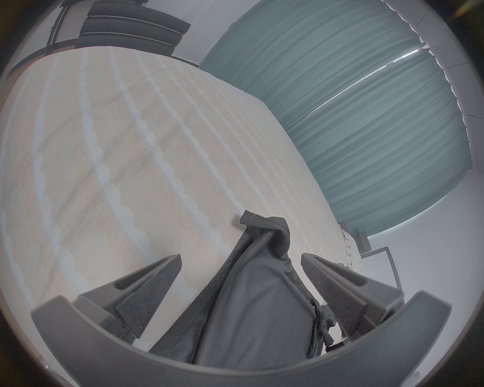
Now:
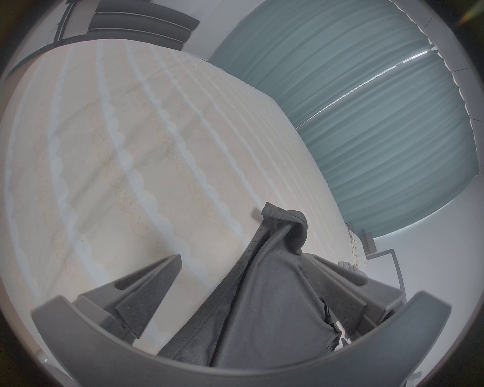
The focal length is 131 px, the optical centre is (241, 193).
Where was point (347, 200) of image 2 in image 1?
[340, 201]
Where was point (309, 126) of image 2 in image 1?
[301, 127]
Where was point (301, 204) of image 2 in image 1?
[289, 208]
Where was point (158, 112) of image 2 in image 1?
[136, 123]
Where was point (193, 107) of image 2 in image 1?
[174, 115]
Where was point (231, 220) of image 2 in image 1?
[210, 230]
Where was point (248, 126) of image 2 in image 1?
[233, 131]
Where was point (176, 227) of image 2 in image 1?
[152, 239]
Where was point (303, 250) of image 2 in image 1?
[292, 254]
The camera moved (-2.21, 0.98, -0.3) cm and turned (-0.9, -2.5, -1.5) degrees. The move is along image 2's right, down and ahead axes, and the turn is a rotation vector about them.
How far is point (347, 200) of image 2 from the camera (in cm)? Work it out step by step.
Same point in image 1: (340, 201)
Lens distortion: too large to triangulate
Depth by eye ≈ 126.0 cm
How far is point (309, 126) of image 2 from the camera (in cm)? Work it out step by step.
Same point in image 1: (301, 127)
Lens distortion: too large to triangulate
Depth by eye ≈ 118.9 cm
